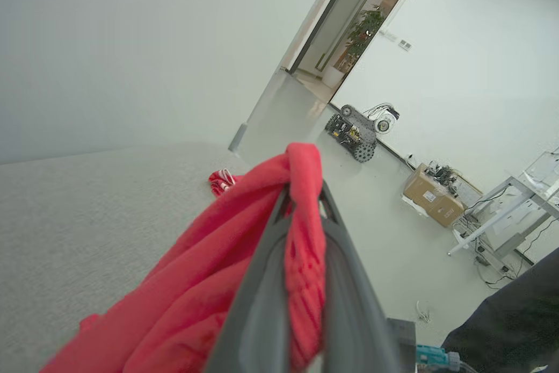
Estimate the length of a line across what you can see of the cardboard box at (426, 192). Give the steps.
Real size ≈ 65.4 cm
Opposite edges: (411, 176), (454, 220)
Size in pixels = √((454 − 411)² + (220 − 176)²) = 62 px
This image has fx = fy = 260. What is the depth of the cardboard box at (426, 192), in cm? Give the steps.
Depth = focal length × real size ÷ size in pixels = 260 × 65.4 ÷ 62 = 274.3 cm
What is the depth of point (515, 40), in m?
2.877
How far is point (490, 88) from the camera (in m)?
3.071
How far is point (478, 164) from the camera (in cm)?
326.7
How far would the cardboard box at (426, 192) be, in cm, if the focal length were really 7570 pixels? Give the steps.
Depth = focal length × real size ÷ size in pixels = 7570 × 65.4 ÷ 62 = 7985.1 cm
